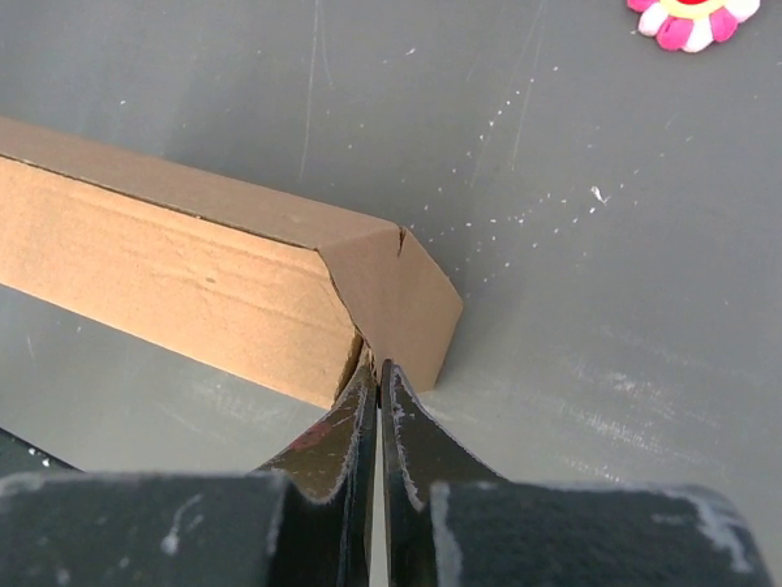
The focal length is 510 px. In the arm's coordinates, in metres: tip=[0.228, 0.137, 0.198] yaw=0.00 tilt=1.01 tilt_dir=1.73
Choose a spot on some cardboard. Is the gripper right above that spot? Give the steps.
Cardboard: pixel (258, 282)
Spot straight below the gripper: (455, 370)
Error right in the picture ≈ -0.038 m
Error up in the picture ≈ 0.028 m
Picture right, in the arm's axes = (cos(yaw), sin(yaw)) = (cos(0.00), sin(0.00)) = (1.000, 0.000)
Picture up, in the arm's axes = (-sin(yaw), cos(yaw)) = (0.000, 1.000)
Move = error right × picture right + error up × picture up = -0.038 × (1.000, 0.000) + 0.028 × (0.000, 1.000) = (-0.038, 0.028) m
Target = tip + move = (0.228, 0.137) + (-0.038, 0.028) = (0.190, 0.165) m
Distance to move = √((-0.038)² + 0.028²) = 0.047 m
Lined up (within 0.02 m)? 0.047 ≥ 0.02, so no
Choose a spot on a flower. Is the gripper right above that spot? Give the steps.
Flower: pixel (687, 17)
Spot straight below the gripper: (455, 370)
Error right in the picture ≈ 0.142 m
Error up in the picture ≈ 0.206 m
Picture right, in the arm's axes = (cos(yaw), sin(yaw)) = (cos(0.00), sin(0.00)) = (1.000, 0.000)
Picture up, in the arm's axes = (-sin(yaw), cos(yaw)) = (0.000, 1.000)
Move = error right × picture right + error up × picture up = 0.142 × (1.000, 0.000) + 0.206 × (0.000, 1.000) = (0.142, 0.206) m
Target = tip + move = (0.228, 0.137) + (0.142, 0.206) = (0.370, 0.343) m
Distance to move = √(0.142² + 0.206²) = 0.250 m
Lined up (within 0.02 m)? 0.250 ≥ 0.02, so no
